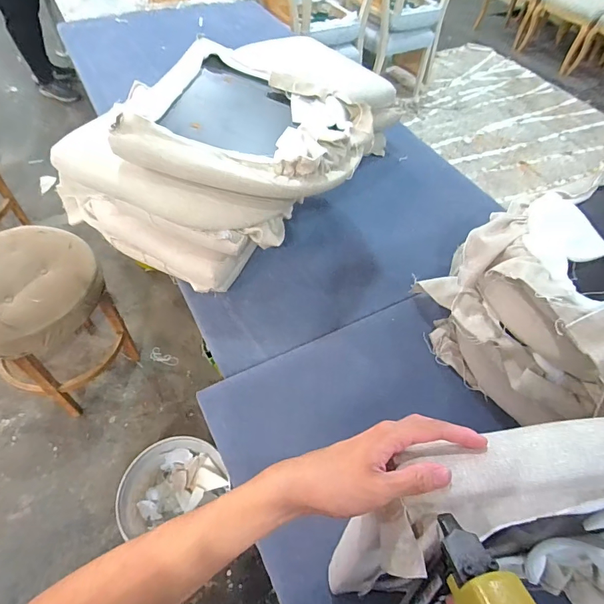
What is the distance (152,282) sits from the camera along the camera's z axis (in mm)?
1981

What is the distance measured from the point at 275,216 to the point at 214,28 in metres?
1.561

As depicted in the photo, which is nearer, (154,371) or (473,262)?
(473,262)

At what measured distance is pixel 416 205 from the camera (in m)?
1.301

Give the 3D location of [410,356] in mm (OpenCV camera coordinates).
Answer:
(250, 126, 927)

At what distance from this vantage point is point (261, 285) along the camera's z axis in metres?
1.048

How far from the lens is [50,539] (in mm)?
1300

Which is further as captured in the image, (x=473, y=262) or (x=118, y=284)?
(x=118, y=284)

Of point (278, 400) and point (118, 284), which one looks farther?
point (118, 284)

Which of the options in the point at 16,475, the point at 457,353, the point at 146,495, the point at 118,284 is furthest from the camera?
the point at 118,284

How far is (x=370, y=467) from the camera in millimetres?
310

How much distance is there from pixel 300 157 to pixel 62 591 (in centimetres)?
68.2

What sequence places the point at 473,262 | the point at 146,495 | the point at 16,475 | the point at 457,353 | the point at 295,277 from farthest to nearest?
the point at 16,475, the point at 146,495, the point at 295,277, the point at 457,353, the point at 473,262

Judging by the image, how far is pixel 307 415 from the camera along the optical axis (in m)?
0.810

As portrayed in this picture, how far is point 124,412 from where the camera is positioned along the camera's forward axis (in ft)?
5.187

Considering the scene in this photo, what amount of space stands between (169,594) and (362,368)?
0.685 m

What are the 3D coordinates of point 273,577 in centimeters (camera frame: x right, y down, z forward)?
(-4.7, 45.8, 66.9)

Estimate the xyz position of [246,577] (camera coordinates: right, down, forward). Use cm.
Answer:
(-17.3, 85.9, 125.7)

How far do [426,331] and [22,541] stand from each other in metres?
1.419

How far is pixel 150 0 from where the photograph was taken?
2.070 m

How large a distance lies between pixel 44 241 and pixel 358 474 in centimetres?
139.0

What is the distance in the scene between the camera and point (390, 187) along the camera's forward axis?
1374mm

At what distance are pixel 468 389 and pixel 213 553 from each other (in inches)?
26.98
